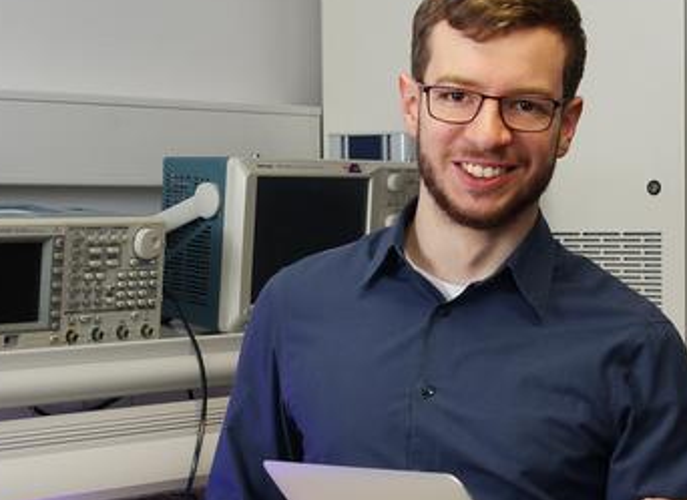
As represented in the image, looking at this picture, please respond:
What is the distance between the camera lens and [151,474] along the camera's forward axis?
2.07m

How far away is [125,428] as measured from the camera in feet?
6.86

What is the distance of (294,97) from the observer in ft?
10.4

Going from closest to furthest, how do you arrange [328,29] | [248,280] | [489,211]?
[489,211]
[248,280]
[328,29]

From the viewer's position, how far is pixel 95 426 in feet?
6.75

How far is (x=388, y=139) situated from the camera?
2.97 m

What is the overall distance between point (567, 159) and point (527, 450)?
117 centimetres

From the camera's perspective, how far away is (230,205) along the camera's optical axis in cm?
239

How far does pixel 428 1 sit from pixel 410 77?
0.08 meters

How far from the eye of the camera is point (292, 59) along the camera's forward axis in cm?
317

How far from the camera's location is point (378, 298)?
70.3 inches

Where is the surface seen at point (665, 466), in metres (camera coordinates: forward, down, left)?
(1.66, 0.21, -0.31)

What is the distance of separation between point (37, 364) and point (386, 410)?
544 millimetres

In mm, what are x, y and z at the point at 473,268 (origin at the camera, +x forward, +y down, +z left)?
(1761, 18, -131)

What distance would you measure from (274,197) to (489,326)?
0.75 meters

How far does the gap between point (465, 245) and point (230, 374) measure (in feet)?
2.04

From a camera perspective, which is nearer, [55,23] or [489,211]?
[489,211]

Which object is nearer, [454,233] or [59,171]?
[454,233]

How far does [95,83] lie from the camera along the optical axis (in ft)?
9.20

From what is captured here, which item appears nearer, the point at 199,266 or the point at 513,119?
the point at 513,119

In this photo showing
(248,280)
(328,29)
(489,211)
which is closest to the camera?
(489,211)

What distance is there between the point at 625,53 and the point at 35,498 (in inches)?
49.4

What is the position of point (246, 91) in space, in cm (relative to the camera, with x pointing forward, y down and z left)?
(308, -28, 17)
